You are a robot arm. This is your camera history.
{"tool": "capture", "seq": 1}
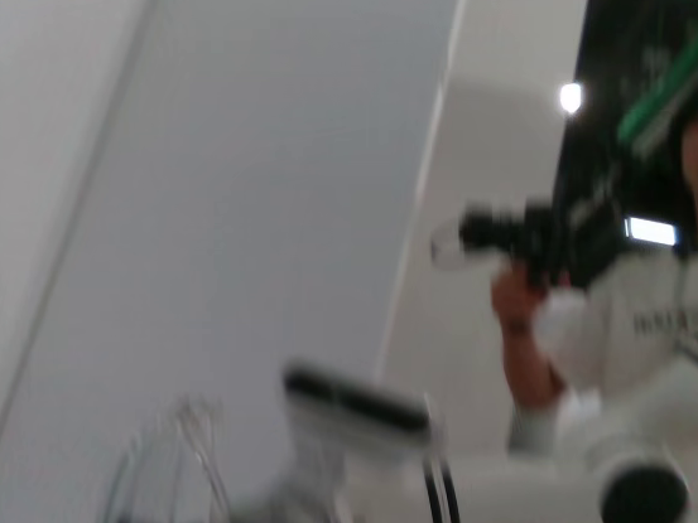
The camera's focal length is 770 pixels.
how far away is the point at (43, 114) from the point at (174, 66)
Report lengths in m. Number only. 0.21
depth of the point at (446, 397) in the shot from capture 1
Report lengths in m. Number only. 1.86
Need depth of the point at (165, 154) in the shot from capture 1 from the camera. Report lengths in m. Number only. 0.92
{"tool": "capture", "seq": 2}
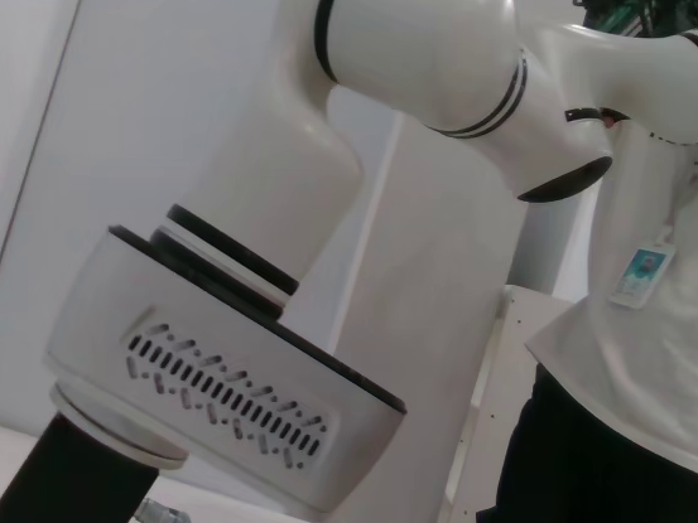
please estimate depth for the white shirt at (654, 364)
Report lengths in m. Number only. 1.03
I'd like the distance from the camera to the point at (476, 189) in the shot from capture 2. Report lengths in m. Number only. 1.89
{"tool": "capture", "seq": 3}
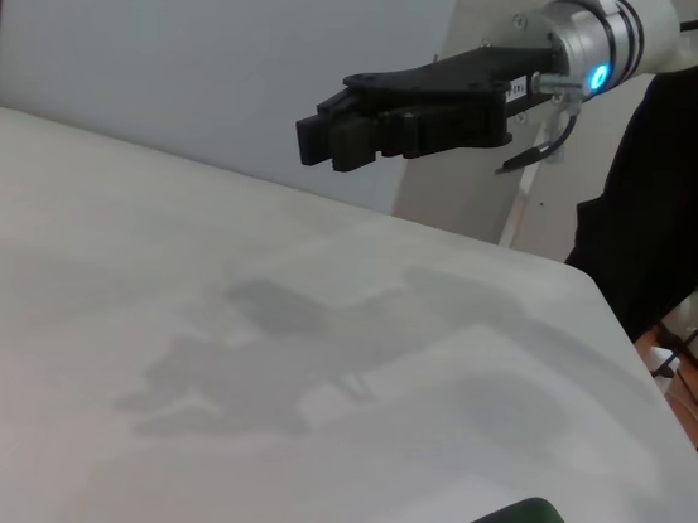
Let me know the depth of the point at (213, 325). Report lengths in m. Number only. 0.44
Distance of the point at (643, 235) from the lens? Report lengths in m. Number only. 1.08
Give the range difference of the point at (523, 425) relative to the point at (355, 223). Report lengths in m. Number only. -0.25
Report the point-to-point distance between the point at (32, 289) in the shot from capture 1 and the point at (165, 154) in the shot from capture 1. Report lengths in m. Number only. 0.22
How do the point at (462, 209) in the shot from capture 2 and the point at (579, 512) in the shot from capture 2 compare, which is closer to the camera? point at (579, 512) in the shot from capture 2
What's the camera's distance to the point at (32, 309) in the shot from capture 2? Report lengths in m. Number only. 0.88
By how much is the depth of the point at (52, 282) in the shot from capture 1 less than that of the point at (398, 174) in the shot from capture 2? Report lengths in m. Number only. 0.97
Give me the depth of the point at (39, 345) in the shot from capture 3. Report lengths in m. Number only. 0.38
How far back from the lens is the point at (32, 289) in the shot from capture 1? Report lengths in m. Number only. 0.85
